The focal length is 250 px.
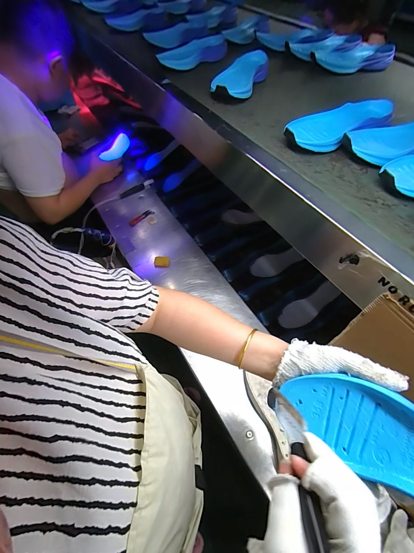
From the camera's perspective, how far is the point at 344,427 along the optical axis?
26.7 cm

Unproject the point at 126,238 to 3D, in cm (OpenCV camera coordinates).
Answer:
(-29.5, -13.9, 90.6)

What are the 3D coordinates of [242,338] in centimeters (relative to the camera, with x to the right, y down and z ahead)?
(4.8, 8.3, 33.4)

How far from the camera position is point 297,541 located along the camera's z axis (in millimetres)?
174

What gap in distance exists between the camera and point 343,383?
10.76 inches

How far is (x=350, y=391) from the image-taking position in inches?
10.66

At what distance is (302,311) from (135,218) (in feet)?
2.298

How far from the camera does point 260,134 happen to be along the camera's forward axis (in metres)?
0.508

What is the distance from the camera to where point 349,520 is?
17.1cm

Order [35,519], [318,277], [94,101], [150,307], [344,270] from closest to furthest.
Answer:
[35,519]
[150,307]
[344,270]
[318,277]
[94,101]

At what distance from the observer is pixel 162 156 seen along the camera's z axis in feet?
4.092

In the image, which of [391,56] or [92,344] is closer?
[92,344]

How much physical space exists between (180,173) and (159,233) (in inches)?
14.66

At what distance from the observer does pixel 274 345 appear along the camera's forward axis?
1.085 feet

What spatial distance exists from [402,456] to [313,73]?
2.974ft

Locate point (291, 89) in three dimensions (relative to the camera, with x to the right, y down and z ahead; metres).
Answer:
(0.235, -0.520, 0.689)

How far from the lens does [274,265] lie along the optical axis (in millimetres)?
869

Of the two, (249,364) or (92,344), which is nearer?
(92,344)

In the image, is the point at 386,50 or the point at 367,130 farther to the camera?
the point at 386,50

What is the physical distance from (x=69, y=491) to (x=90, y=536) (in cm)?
2.7

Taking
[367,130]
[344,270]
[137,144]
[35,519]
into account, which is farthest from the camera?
[137,144]

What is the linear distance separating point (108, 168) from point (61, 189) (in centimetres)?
25.6

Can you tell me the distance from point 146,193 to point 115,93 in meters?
1.044
